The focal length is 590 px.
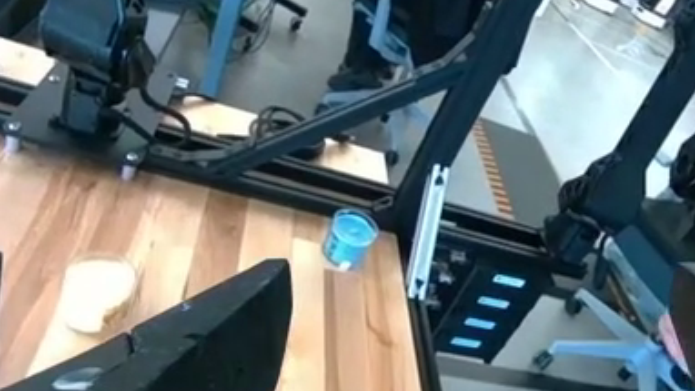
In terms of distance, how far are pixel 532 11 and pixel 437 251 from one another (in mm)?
334

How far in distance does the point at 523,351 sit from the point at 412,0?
137.1 cm

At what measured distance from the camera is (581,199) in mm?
754

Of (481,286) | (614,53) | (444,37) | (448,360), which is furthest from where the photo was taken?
(614,53)

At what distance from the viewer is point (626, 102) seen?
4.351m

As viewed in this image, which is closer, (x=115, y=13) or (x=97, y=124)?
(x=115, y=13)

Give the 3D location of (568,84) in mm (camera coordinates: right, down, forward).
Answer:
(1630, -821, 4171)

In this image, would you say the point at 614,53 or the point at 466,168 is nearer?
the point at 466,168

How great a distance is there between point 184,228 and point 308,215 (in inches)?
5.71

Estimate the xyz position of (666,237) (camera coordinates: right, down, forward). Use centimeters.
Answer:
(96.3, 12.7, 166.5)

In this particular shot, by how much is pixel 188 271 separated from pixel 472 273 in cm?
36.7

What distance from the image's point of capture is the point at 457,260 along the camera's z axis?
0.770m

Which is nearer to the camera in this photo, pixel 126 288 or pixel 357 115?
pixel 126 288

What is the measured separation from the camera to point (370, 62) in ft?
9.096

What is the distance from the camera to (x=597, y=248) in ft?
2.538

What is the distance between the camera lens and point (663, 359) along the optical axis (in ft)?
6.183

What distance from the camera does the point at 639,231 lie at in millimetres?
1722

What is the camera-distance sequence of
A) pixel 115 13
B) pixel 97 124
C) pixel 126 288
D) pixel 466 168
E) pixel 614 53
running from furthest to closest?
pixel 614 53, pixel 466 168, pixel 97 124, pixel 115 13, pixel 126 288

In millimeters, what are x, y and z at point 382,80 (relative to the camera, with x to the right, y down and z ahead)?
(174, -541, 2792)

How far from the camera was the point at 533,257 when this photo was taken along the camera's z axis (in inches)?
30.22

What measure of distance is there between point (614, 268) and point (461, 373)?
117.0 centimetres

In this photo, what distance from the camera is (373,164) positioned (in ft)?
2.728

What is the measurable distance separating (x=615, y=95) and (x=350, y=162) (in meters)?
4.192
